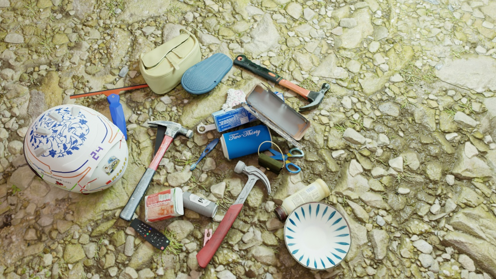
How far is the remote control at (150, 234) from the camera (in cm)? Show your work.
Opposite edges: (131, 221), (167, 246)
Physical size across the view ≈ 12.2 cm
Apparent size = √((167 - 131)² + (246 - 221)²) = 44 px
Focal length ≈ 360 px
Distance from the camera = focal length × physical size / apparent size = 360 × 12.2 / 44 = 99.8 cm
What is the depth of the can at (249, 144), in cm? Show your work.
Opposite edges: (222, 147), (271, 135)
Physical size across the view ≈ 15.1 cm
Apparent size = √((271 - 222)² + (147 - 135)²) = 50 px
Distance from the camera = focal length × physical size / apparent size = 360 × 15.1 / 50 = 108.7 cm
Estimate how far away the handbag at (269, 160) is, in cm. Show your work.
Opposite edges: (272, 140), (272, 171)
Physical size across the view ≈ 8.8 cm
Apparent size = 171 - 140 = 31 px
Distance from the camera = focal length × physical size / apparent size = 360 × 8.8 / 31 = 102.2 cm
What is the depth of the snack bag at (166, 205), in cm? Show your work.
Opposite edges: (144, 209), (183, 200)
Physical size across the view ≈ 11.0 cm
Apparent size = √((183 - 144)² + (209 - 200)²) = 40 px
Distance from the camera = focal length × physical size / apparent size = 360 × 11.0 / 40 = 99.0 cm
